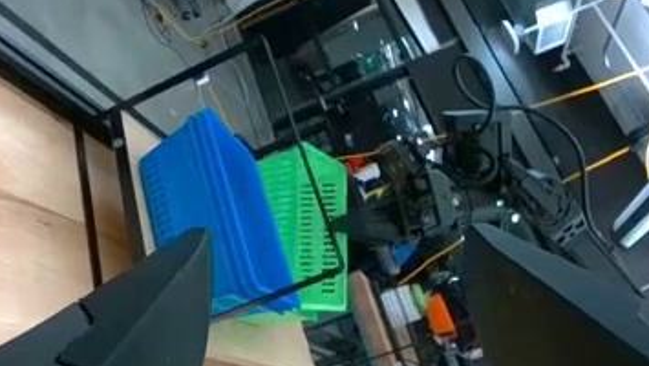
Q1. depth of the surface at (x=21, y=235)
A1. Its depth is about 14.5 in.

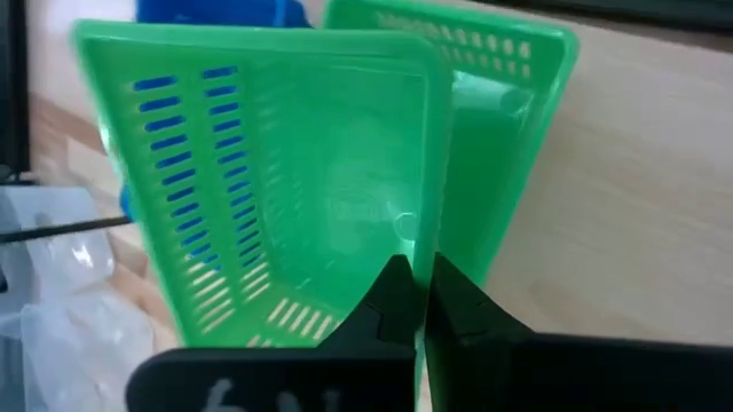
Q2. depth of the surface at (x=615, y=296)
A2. Its depth is about 7.7 in.

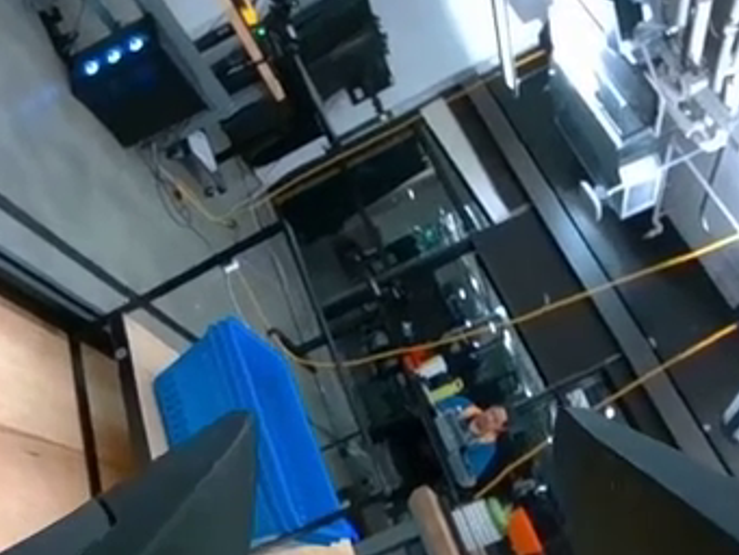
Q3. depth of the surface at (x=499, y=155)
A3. Its depth is about 196.2 in.

